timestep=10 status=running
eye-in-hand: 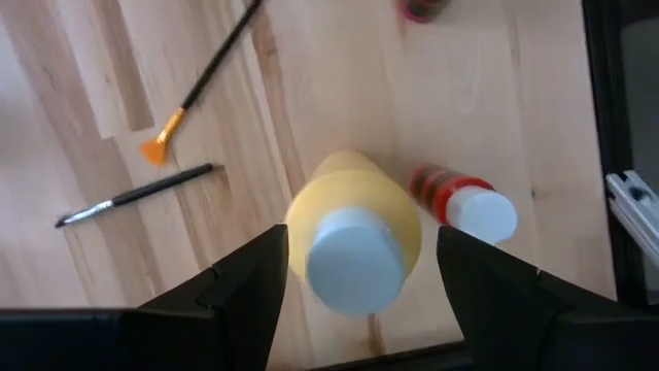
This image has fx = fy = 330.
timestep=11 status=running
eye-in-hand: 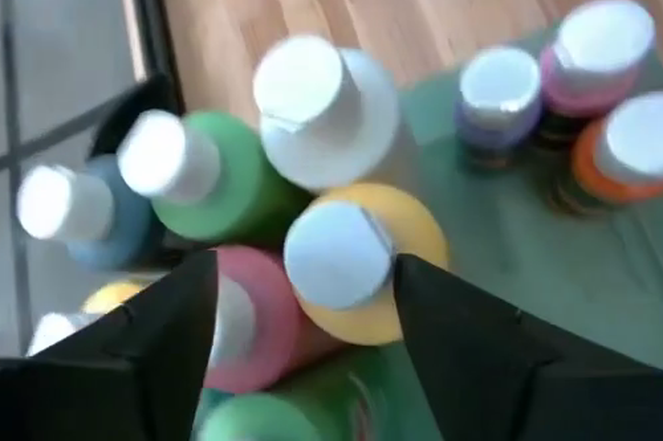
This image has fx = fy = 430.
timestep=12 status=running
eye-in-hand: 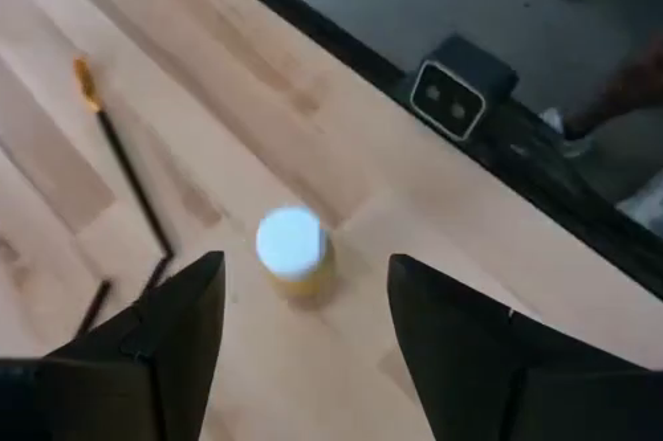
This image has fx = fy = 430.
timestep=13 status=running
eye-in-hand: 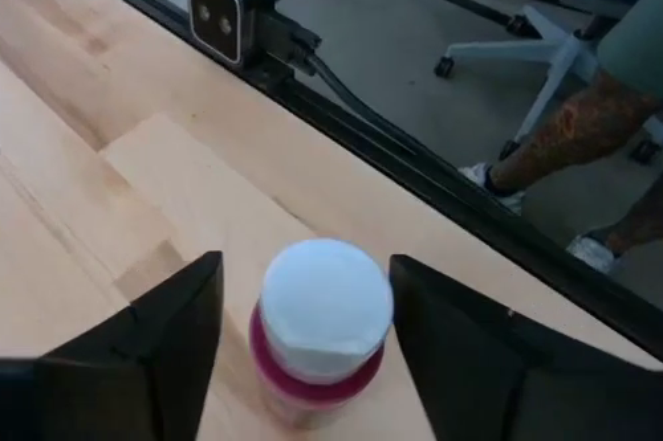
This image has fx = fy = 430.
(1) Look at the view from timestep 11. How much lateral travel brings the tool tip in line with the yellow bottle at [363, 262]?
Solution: About 1.3 cm to the right, I think.
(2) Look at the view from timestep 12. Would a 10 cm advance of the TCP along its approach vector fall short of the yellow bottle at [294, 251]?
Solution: no
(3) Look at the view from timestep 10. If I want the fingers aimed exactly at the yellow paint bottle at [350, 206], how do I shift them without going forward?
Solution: Go 0.4 cm to the left and 1.2 cm up.
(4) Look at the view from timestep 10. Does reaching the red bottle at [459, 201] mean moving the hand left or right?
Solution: Right, no doubt.
